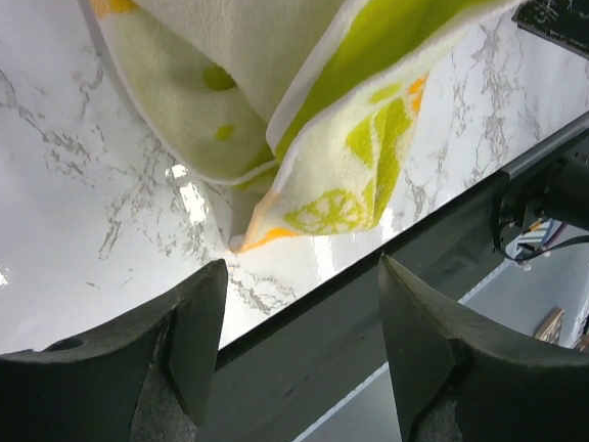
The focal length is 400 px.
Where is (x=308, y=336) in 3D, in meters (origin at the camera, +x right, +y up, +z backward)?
(0.010, -0.080, -0.280)

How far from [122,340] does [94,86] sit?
11.2 cm

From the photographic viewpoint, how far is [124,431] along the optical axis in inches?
2.70

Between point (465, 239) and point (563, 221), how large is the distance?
12.7 cm

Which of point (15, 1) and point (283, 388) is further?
point (283, 388)

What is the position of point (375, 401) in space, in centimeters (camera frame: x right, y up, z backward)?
(7.8, -17.3, -38.2)

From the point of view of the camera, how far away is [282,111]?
136 millimetres

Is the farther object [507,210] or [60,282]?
[507,210]

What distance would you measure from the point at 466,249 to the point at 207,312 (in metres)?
0.316

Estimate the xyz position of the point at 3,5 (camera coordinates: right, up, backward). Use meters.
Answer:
(-0.093, 0.069, -0.129)

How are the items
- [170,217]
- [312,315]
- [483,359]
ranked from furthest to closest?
[312,315] > [170,217] > [483,359]

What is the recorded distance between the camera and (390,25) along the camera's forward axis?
124 millimetres

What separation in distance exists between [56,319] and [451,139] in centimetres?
27.6

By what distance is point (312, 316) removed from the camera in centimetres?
27.6

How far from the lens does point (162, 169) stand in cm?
17.9

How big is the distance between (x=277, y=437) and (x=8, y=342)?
0.206 meters

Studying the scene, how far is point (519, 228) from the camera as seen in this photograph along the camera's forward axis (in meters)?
0.411

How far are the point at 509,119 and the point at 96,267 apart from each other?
0.338 metres

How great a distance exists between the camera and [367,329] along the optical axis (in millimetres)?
321

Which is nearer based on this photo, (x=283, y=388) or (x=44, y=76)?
(x=44, y=76)

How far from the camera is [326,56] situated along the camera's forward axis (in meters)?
0.124

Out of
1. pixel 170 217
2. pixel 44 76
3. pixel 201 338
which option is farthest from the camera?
pixel 170 217

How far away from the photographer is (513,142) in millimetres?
362
